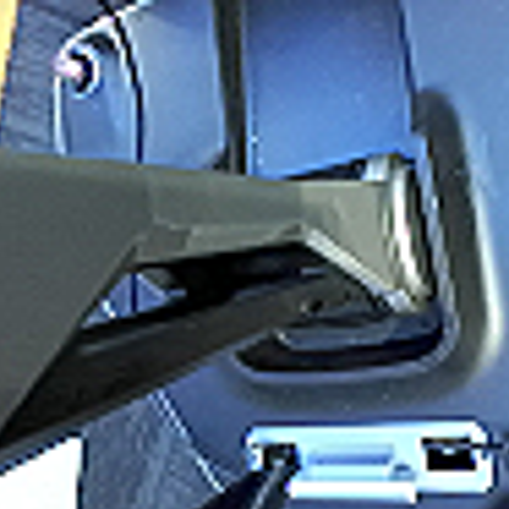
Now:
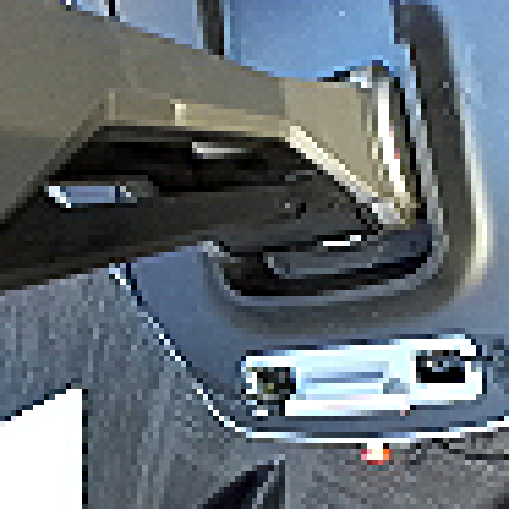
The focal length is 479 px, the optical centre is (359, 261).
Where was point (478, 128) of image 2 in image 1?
[492, 215]
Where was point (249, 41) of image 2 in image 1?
[269, 117]
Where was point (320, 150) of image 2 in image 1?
[336, 248]
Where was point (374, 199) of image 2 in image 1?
[387, 292]
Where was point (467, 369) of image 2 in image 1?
[478, 456]
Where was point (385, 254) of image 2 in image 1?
[396, 331]
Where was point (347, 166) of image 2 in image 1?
[358, 260]
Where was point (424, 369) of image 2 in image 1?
[432, 453]
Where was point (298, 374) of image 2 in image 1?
[303, 452]
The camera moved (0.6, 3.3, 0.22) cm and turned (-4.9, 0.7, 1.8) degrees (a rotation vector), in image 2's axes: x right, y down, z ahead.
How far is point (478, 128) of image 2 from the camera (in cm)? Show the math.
In image 1: (492, 215)
Lens distortion: small
Without the rotation = (492, 215) rotated by (4.9, -0.7, -1.8) degrees = (485, 169)
Shift in y = 169 - 128 = 41 px
Pixels from centre = 169 - 261 = -92 px
Depth = (focal length · move down - pixels from centre · move ahead) / shift = (479 · 3.3 - (-92) · 0.22) / 41 = (1580.7 - (-20.24)) / 41 = 1600.94 / 41 = 39.0 cm
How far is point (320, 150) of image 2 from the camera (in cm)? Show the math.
In image 1: (336, 248)
Lens distortion: small
Without the rotation = (336, 248) rotated by (4.9, -0.7, -1.8) degrees = (329, 208)
Shift in y = 208 - 150 = 58 px
Pixels from centre = 208 - 261 = -53 px
Depth = (focal length · move down - pixels from centre · move ahead) / shift = (479 · 3.3 - (-53) · 0.22) / 58 = (1580.7 - (-11.66)) / 58 = 1592.36 / 58 = 27.5 cm
